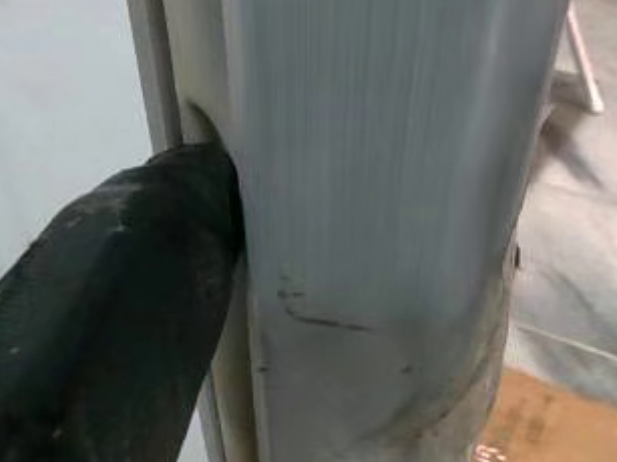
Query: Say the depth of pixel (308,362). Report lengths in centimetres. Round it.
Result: 11 cm
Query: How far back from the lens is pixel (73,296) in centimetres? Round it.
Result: 7 cm
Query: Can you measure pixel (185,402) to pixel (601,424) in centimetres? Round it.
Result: 92 cm
